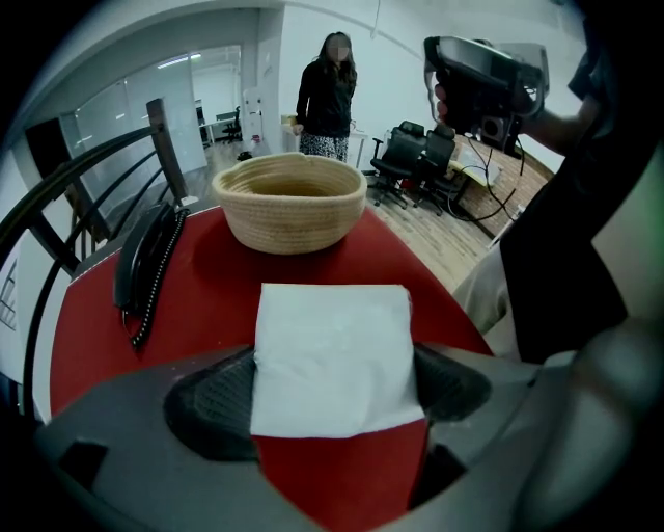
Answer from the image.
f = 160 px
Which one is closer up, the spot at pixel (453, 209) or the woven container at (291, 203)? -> the woven container at (291, 203)
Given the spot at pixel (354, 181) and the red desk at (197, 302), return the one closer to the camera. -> the red desk at (197, 302)
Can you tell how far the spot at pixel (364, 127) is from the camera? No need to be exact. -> ~72 inches
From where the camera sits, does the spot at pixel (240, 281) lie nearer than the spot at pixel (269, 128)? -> yes
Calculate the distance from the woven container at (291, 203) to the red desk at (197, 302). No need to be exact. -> ~6 inches
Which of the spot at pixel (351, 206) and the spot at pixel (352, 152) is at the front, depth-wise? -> the spot at pixel (351, 206)
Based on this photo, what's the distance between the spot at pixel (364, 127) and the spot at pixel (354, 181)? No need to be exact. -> ~100 inches
